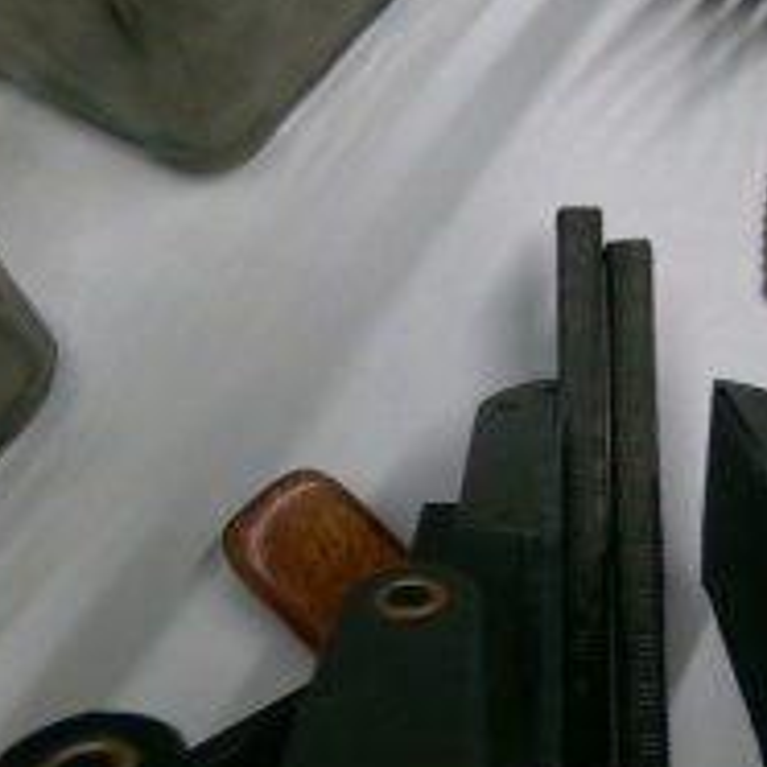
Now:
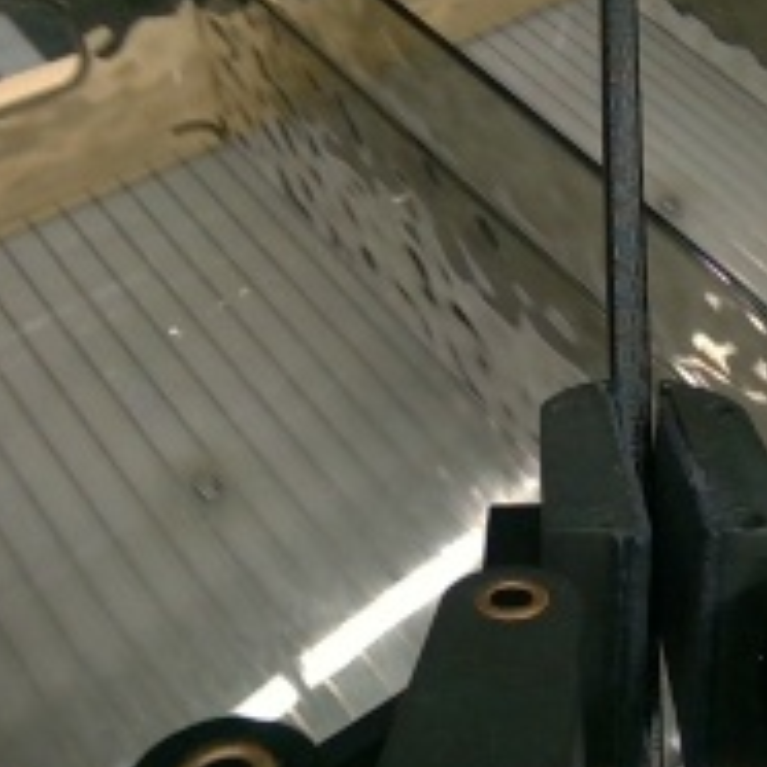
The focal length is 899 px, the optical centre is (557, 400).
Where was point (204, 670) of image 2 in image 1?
out of view
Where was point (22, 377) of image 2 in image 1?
out of view
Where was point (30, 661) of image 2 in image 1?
out of view
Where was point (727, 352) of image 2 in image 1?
out of view
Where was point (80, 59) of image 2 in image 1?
out of view
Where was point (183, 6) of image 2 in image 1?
out of view
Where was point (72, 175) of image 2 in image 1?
out of view
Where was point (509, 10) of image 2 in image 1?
out of view
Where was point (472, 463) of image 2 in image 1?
out of view
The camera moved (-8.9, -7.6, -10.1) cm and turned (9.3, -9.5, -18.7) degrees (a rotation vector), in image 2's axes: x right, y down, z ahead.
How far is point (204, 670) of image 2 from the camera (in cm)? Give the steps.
Match in image 1: out of view, so can't triangulate
Estimated depth: about 21.3 cm
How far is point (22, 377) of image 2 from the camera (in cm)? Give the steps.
Match in image 1: out of view, so can't triangulate
Estimated depth: about 24.6 cm
